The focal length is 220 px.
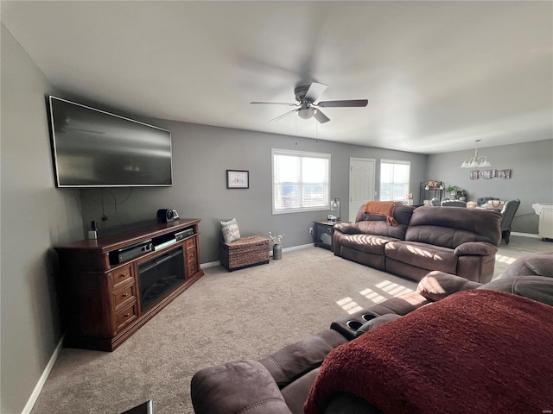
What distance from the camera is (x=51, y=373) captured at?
1.68m

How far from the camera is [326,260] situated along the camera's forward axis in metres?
4.15

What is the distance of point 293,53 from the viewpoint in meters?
1.83

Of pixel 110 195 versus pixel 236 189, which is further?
pixel 236 189

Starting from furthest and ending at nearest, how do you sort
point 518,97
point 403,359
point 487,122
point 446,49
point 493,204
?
point 493,204 > point 487,122 > point 518,97 > point 446,49 > point 403,359

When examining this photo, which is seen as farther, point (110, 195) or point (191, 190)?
point (191, 190)

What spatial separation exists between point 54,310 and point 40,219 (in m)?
0.80

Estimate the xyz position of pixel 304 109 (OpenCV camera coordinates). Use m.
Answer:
(0.33, -1.15, 2.52)

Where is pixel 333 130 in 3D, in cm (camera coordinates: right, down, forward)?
(115, -153, 432)

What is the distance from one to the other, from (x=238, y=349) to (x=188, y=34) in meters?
2.57

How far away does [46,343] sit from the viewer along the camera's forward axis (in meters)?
1.68

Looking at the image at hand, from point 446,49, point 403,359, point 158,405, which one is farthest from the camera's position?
point 446,49

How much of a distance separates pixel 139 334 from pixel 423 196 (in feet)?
29.9

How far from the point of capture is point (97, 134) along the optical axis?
7.76 feet

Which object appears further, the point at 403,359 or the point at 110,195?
the point at 110,195

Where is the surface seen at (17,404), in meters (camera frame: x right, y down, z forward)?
(-1.56, 1.20, 1.30)

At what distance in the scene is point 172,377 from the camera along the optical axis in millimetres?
1623

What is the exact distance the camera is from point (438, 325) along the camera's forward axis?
2.12 feet

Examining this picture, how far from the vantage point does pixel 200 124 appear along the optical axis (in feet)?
12.2

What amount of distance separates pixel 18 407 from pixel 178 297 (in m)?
1.53

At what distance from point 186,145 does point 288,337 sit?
323cm

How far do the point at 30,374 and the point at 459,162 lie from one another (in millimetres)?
9858

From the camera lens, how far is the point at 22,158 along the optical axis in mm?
1557
